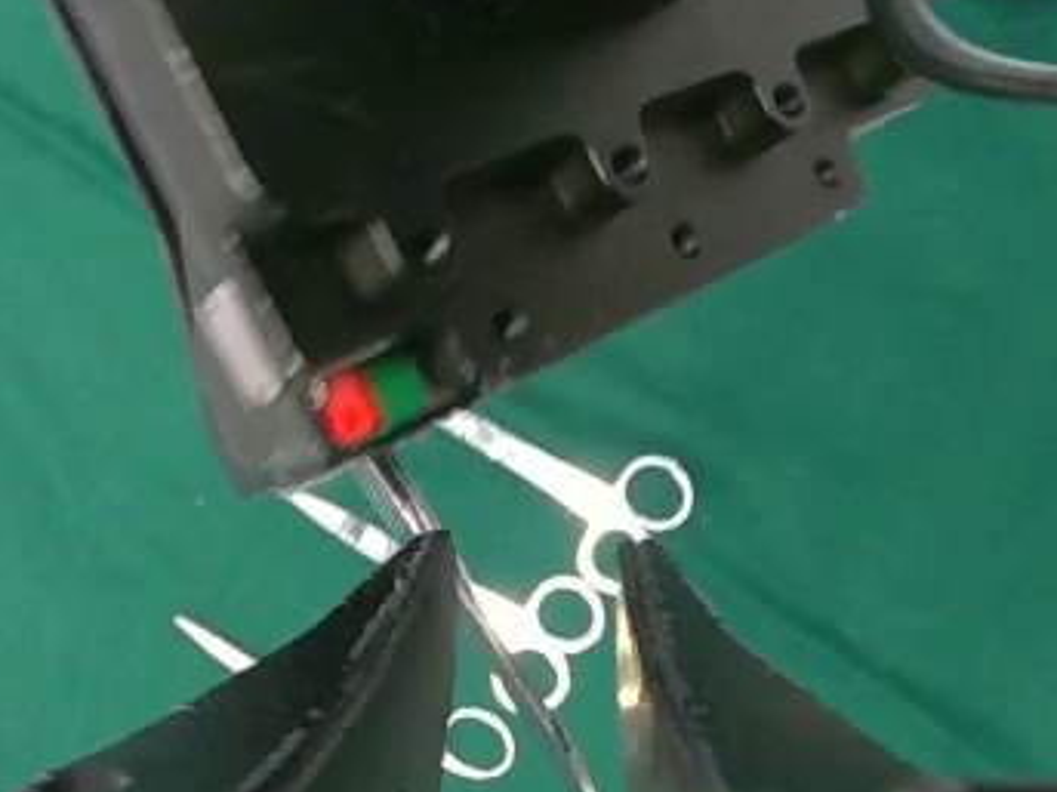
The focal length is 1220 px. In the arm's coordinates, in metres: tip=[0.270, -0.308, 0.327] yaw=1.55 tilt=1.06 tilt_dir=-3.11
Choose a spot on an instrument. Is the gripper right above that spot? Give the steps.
Instrument: at (605, 506)
Spot straight below the gripper: (656, 605)
Error right in the picture ≈ -0.020 m
Error up in the picture ≈ 0.036 m
Picture right, in the arm's axes = (cos(yaw), sin(yaw)) = (cos(1.55), sin(1.55)) = (0.021, 1.000)
Picture up, in the arm's axes = (-sin(yaw), cos(yaw)) = (-1.000, 0.021)
Move = error right · picture right + error up · picture up = -0.020 · (0.021, 1.000) + 0.036 · (-1.000, 0.021) = (-0.036, -0.019) m
Target = tip + move = (0.270, -0.308) + (-0.036, -0.019) = (0.234, -0.327) m
Distance to move = √((-0.036)² + (-0.019)²) = 0.041 m
Lined up (within 0.02 m)? 0.041 ≥ 0.02, so no
